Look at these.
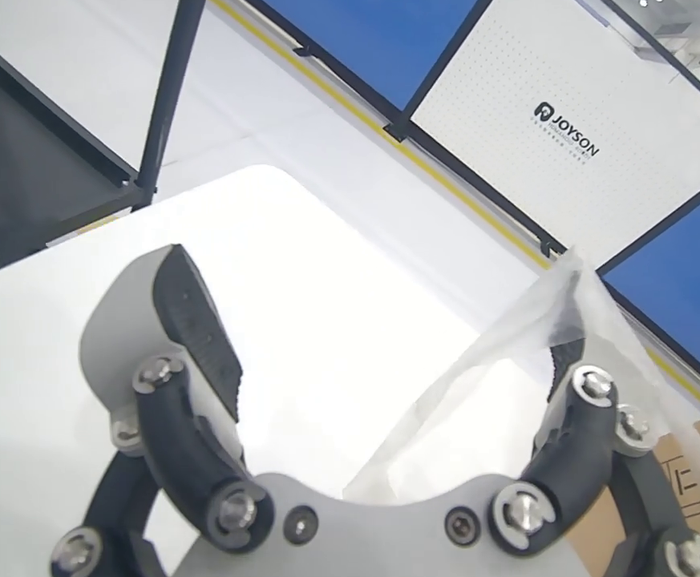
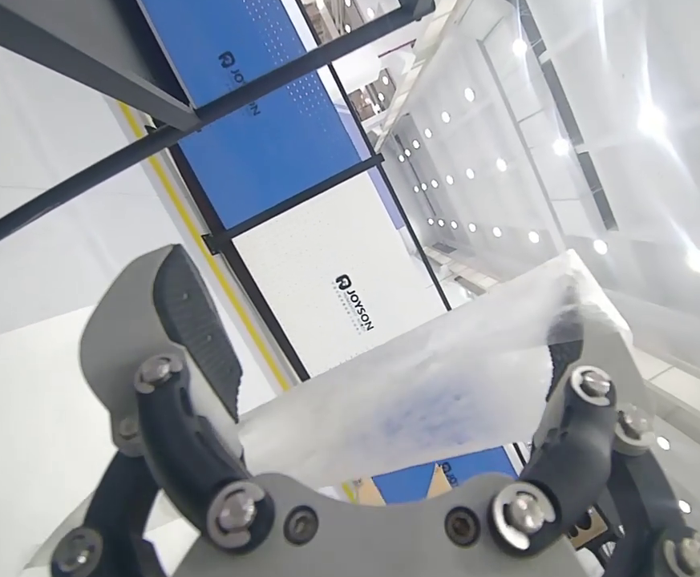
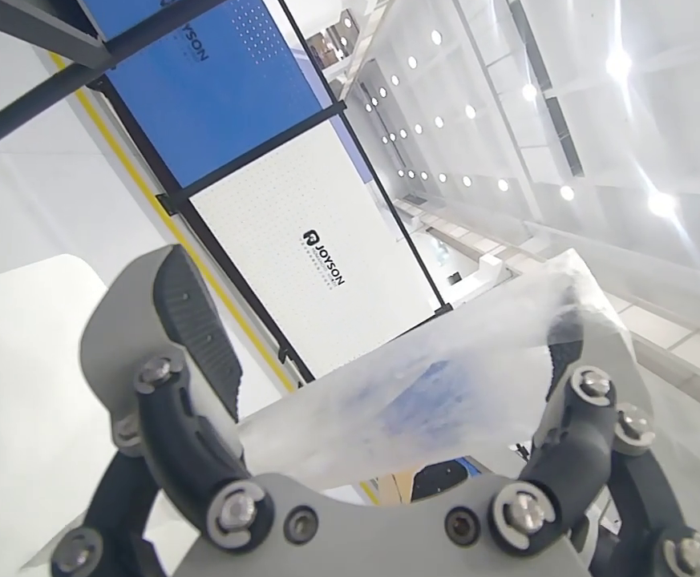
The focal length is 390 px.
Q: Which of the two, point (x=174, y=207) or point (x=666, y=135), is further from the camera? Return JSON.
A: {"answer": "point (x=666, y=135)"}
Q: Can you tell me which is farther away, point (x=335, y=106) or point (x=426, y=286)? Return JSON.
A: {"answer": "point (x=426, y=286)"}
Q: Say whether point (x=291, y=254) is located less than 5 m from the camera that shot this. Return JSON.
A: {"answer": true}
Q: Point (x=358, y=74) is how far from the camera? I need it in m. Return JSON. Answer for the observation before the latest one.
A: {"answer_m": 9.01}
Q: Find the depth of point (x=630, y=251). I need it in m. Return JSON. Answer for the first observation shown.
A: {"answer_m": 2.01}
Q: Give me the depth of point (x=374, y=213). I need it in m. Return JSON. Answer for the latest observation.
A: {"answer_m": 2.34}
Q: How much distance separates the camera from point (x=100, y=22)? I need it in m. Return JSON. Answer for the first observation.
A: {"answer_m": 1.41}
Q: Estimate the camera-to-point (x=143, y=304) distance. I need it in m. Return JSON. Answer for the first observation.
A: {"answer_m": 0.09}
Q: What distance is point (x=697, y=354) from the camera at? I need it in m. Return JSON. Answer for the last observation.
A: {"answer_m": 7.36}
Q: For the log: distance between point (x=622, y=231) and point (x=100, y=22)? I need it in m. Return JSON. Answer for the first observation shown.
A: {"answer_m": 2.64}
